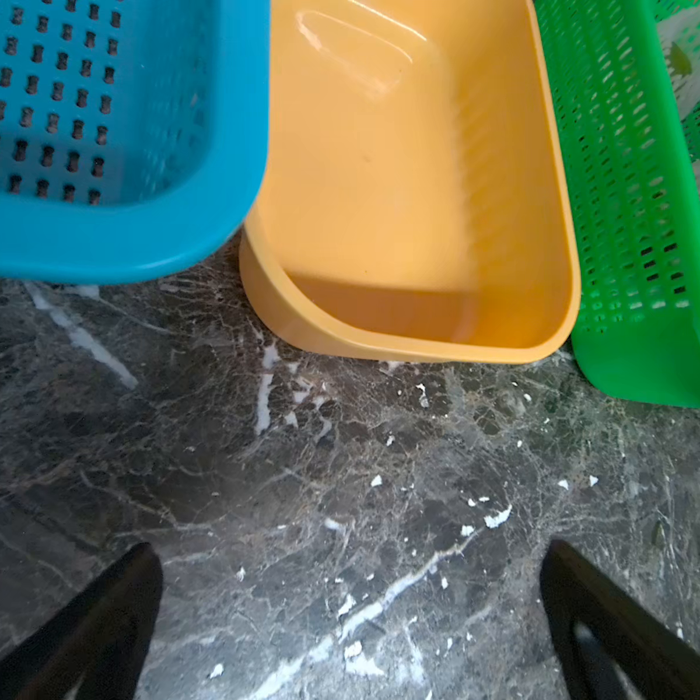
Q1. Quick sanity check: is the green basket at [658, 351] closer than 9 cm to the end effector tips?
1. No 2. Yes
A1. 1.

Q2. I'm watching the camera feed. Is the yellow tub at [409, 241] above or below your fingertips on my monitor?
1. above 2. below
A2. 1.

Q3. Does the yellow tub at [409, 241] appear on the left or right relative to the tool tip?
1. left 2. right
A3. 2.

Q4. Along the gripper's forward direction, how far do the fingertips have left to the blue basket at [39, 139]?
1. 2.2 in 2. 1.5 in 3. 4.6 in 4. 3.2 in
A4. 3.

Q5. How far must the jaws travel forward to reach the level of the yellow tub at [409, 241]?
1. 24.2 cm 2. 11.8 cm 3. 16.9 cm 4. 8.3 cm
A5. 3.

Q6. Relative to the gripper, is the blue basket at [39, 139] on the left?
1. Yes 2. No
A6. 1.

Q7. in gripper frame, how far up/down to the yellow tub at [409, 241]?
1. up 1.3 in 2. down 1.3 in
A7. 1.

